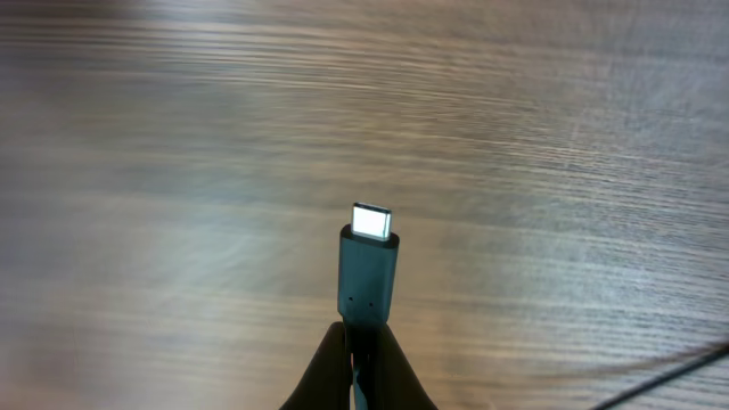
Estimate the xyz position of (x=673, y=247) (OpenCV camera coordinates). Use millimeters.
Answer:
(119, 17, 139)

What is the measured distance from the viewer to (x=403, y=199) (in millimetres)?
138

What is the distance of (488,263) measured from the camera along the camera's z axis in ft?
0.487

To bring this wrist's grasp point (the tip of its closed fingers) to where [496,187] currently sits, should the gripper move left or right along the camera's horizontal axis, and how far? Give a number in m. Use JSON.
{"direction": "right", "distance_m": 0.049}

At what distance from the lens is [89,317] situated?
0.588ft

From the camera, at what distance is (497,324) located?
0.533 ft

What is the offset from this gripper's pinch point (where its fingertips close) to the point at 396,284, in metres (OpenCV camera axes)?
(0.015, -0.001, 0.061)

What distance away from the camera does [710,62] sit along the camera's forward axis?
0.360 ft

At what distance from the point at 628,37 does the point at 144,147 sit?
0.538ft

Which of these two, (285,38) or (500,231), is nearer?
(285,38)

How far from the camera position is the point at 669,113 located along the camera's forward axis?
0.117 metres

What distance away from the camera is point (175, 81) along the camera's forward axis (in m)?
0.124

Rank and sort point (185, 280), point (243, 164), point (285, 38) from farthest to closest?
1. point (185, 280)
2. point (243, 164)
3. point (285, 38)

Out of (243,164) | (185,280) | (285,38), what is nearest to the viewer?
(285,38)

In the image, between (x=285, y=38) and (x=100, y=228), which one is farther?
(x=100, y=228)

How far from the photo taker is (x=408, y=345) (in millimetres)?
173

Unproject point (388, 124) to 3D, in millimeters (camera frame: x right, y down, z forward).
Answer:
(10, -27, 125)

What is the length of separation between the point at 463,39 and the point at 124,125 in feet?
0.394

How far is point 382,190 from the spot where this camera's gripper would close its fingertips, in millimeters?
58

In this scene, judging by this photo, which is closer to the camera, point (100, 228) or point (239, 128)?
point (239, 128)

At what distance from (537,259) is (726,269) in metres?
0.071

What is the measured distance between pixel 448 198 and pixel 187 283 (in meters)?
0.119

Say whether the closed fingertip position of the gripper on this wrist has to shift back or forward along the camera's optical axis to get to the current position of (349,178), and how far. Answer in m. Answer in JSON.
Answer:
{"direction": "forward", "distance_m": 0.041}

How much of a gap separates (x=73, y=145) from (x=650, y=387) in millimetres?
271

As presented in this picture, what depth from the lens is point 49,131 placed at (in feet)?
0.443

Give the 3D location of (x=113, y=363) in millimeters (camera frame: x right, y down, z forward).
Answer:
(-132, 85, 195)

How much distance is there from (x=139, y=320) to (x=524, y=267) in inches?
7.01
